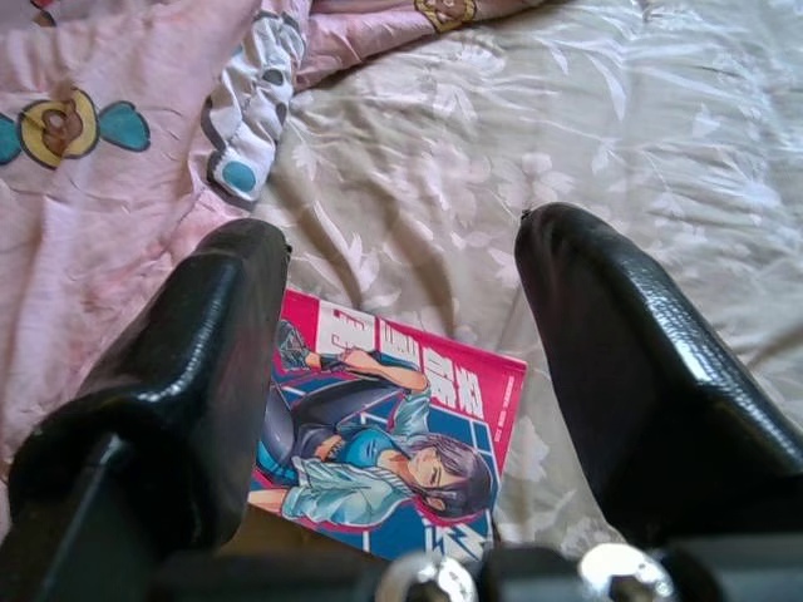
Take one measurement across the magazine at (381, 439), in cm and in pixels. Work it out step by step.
True span ≈ 14.9 cm
Edge pixels: (352, 544), (414, 328)
Span in pixels = sqrt((414 - 352)^2 + (544 - 328)^2) = 225 px
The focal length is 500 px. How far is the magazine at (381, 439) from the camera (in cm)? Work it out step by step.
Depth = focal length * true span / span in pixels = 500 * 14.9 / 225 = 33.1 cm
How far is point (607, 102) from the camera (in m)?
0.524
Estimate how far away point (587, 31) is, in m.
0.591
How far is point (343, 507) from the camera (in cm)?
30.0
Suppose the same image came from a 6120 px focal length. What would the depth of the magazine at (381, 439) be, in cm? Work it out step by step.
Depth = focal length * true span / span in pixels = 6120 * 14.9 / 225 = 405.3 cm
